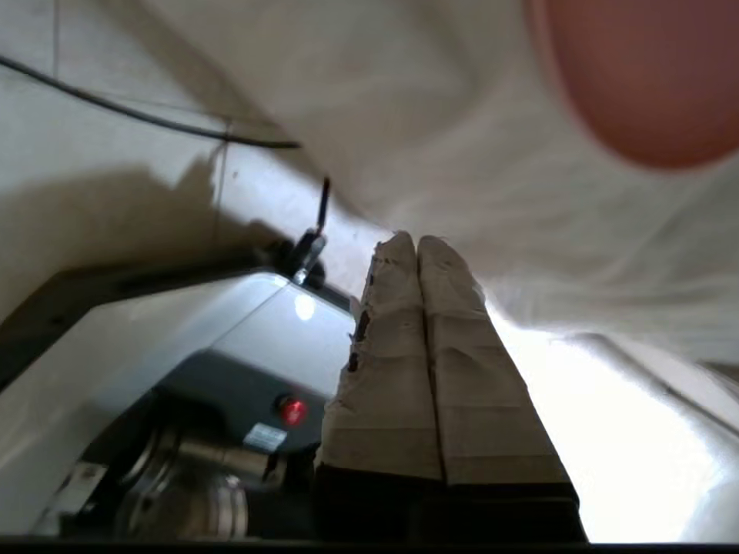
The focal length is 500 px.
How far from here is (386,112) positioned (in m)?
0.25

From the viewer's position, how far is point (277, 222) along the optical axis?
69.5 centimetres

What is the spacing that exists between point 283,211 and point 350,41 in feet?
1.62

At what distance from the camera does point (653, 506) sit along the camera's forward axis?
1.56 meters

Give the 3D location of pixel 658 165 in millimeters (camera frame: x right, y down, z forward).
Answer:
(137, -52, 234)

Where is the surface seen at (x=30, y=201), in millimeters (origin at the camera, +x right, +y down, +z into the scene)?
(-380, -84, 564)

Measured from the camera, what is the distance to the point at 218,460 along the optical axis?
566 mm

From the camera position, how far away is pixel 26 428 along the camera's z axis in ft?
1.37

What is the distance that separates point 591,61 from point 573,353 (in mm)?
942

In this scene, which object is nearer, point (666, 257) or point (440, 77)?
point (440, 77)

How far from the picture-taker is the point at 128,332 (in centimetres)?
42.6

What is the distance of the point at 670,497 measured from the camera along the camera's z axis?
156.8cm

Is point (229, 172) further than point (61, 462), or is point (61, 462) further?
point (229, 172)

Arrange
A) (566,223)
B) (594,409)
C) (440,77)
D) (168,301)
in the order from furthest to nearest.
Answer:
(594,409) > (168,301) > (566,223) > (440,77)

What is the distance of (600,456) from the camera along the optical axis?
1.31 m

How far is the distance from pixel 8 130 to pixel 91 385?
1.001 feet

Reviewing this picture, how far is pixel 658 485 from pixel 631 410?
0.43m

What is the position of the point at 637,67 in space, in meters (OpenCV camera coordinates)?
(0.123, -0.096, 0.227)

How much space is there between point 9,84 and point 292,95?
411 mm

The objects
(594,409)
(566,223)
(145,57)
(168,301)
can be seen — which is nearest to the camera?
(566,223)

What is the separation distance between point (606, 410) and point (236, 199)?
1.04 m

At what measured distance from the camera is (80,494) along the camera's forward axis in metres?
0.50
